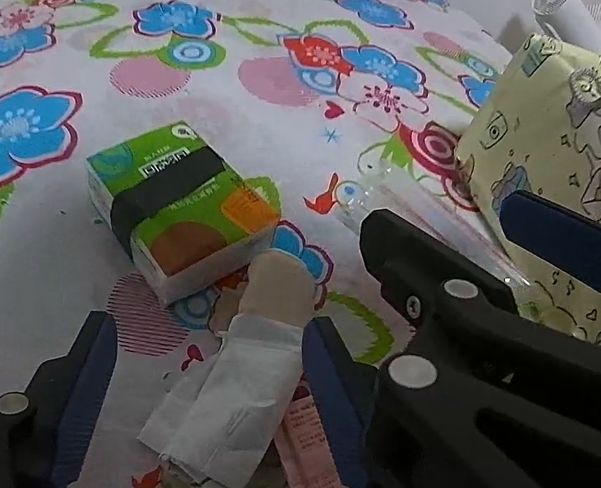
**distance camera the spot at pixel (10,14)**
283 millimeters

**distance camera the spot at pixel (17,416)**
60 millimeters

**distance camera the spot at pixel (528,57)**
175 millimeters

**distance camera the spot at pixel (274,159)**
223 millimeters

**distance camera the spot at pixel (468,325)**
70 millimeters

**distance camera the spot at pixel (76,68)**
242 millimeters

